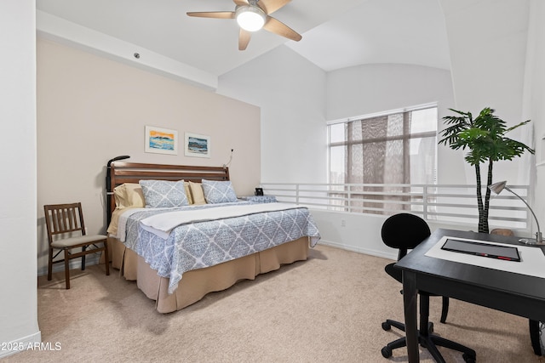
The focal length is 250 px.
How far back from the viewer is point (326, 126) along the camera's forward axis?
23.6 feet

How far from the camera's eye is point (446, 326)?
198cm

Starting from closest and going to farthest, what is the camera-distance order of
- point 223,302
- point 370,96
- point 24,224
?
point 24,224
point 223,302
point 370,96

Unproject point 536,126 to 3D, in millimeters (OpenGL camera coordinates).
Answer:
(2423, 509, -2330)

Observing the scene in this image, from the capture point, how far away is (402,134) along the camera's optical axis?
19.4ft

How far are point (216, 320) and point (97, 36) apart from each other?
12.0 feet

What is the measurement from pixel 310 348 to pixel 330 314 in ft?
1.55

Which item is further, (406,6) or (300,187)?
(300,187)

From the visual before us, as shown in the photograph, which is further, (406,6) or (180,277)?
(406,6)

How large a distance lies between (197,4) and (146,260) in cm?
272

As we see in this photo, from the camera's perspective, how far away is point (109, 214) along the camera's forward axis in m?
3.38

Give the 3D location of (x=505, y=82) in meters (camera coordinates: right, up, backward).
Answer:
(2.80, 1.20, -3.05)

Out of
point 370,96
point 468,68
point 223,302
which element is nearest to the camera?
point 223,302

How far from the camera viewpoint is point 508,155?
2.22 metres

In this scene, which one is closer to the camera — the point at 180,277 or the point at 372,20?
the point at 180,277

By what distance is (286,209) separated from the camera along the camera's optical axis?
3.21 m

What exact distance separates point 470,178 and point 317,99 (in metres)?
3.95

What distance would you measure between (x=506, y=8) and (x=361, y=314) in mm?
3369

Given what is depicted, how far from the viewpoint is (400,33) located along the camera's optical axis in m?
4.45

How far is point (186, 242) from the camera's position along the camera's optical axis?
7.01 ft

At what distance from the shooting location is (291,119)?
20.3ft

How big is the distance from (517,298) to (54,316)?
2946mm

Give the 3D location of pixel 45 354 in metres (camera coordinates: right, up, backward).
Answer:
(-1.46, -1.11, -1.63)
